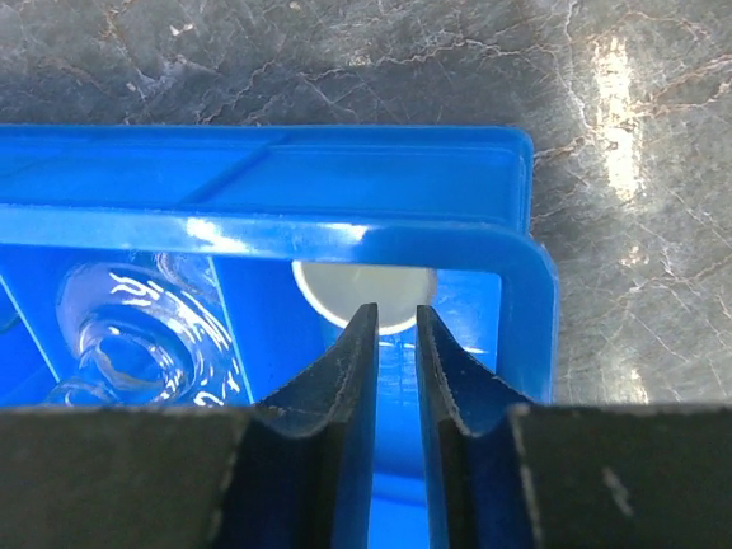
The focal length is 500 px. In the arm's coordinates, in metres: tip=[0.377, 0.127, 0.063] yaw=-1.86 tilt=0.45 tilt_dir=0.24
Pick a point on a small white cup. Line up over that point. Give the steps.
Small white cup: at (334, 289)
Spot straight below the gripper: (405, 297)
Gap right in the picture ~ -0.021 m
Gap up in the picture ~ 0.002 m
Picture right, in the arm's axes = (cos(yaw), sin(yaw)) = (cos(-1.86), sin(-1.86)) = (-0.285, -0.958)
Picture up, in the arm's axes = (-sin(yaw), cos(yaw)) = (0.958, -0.285)
Move = gap right * picture right + gap up * picture up = -0.021 * (-0.285, -0.958) + 0.002 * (0.958, -0.285) = (0.008, 0.020) m
Target = tip + move = (0.377, 0.127) + (0.008, 0.020) = (0.385, 0.147) m
Length of the move = sqrt(0.008**2 + 0.020**2) = 0.022 m
Already lined up (within 0.02 m)? 0.022 >= 0.02, so no
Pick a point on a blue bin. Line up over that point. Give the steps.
Blue bin: at (252, 198)
Spot straight below the gripper: (405, 297)
Gap right in the picture ~ -0.029 m
Gap up in the picture ~ 0.042 m
Picture right, in the arm's axes = (cos(yaw), sin(yaw)) = (cos(-1.86), sin(-1.86)) = (-0.285, -0.958)
Picture up, in the arm's axes = (-sin(yaw), cos(yaw)) = (0.958, -0.285)
Move = gap right * picture right + gap up * picture up = -0.029 * (-0.285, -0.958) + 0.042 * (0.958, -0.285) = (0.049, 0.016) m
Target = tip + move = (0.377, 0.127) + (0.049, 0.016) = (0.426, 0.143) m
Length of the move = sqrt(0.049**2 + 0.016**2) = 0.052 m
Already lined up (within 0.02 m)? 0.052 >= 0.02, so no
